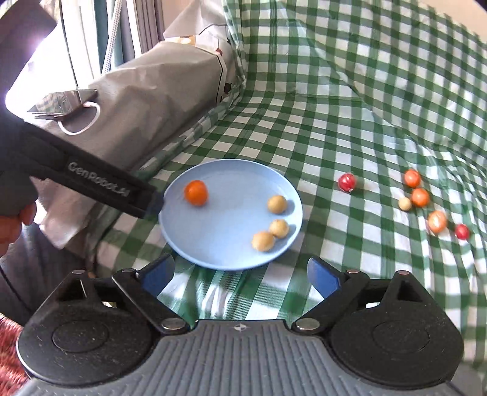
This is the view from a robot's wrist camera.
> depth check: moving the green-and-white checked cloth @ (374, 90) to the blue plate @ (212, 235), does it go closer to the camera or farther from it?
closer
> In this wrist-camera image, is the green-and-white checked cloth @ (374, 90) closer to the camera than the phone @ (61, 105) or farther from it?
farther
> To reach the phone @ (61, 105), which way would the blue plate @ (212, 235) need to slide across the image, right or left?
left
